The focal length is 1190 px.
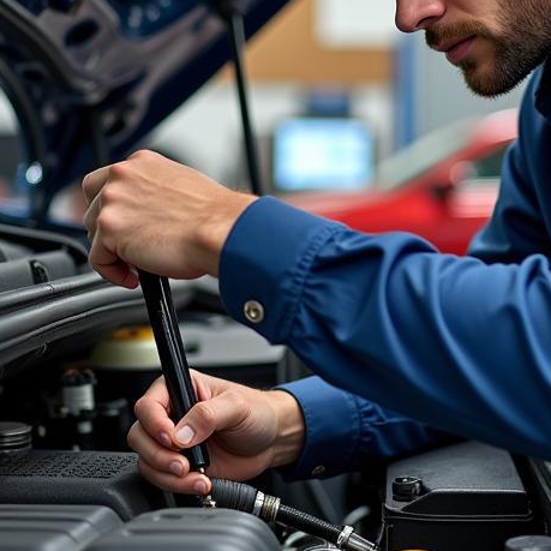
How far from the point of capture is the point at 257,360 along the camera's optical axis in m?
1.60

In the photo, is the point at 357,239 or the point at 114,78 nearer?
the point at 357,239

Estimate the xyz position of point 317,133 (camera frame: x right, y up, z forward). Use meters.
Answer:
(0.31, 1.05, 8.74)

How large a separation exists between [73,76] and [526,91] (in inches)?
26.7

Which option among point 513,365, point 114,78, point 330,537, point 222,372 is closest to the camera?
point 513,365

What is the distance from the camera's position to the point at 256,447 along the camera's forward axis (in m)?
1.28

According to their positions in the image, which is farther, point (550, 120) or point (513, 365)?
point (550, 120)

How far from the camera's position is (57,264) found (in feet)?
4.85

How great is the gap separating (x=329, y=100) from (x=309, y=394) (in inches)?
374

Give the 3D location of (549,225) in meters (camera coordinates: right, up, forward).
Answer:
(0.35, 0.06, 1.50)

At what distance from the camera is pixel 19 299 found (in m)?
1.12

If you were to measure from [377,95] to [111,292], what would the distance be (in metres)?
10.3

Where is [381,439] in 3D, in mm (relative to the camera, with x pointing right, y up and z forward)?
(122, -187, 1372)

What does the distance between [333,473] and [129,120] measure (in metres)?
0.88

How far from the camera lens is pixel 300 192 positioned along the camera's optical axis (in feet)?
25.2

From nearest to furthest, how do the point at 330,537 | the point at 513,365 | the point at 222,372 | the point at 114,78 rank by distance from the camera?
the point at 513,365 → the point at 330,537 → the point at 222,372 → the point at 114,78

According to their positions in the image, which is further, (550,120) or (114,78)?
(114,78)

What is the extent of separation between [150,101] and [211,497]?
3.33ft

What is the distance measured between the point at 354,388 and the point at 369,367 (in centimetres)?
3

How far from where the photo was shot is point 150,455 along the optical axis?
1.16 metres

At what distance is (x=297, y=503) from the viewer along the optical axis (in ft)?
5.33

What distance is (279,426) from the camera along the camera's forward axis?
129 cm

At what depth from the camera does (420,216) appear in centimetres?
557
